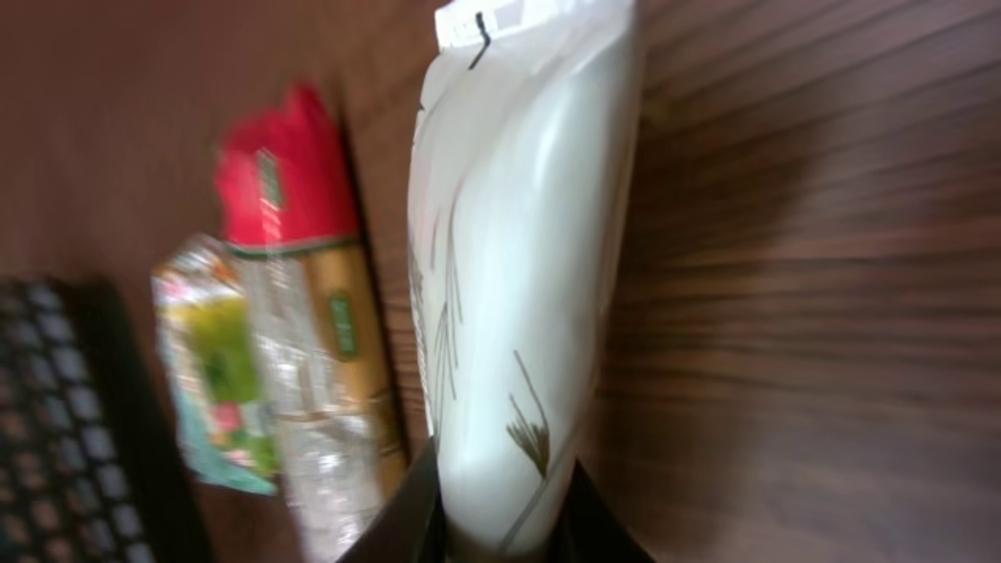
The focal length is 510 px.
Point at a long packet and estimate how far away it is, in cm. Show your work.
Pixel: (293, 232)
Endpoints: (253, 339), (375, 309)
Span in pixels = √((375 - 253)² + (339 - 309)²) = 126 px
Actual span ≈ 5.9 cm
Depth = focal length · actual span / span in pixels = 510 · 5.9 / 126 = 23.9 cm
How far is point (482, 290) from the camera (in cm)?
7.3
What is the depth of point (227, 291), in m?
0.282
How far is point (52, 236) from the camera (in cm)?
56.6
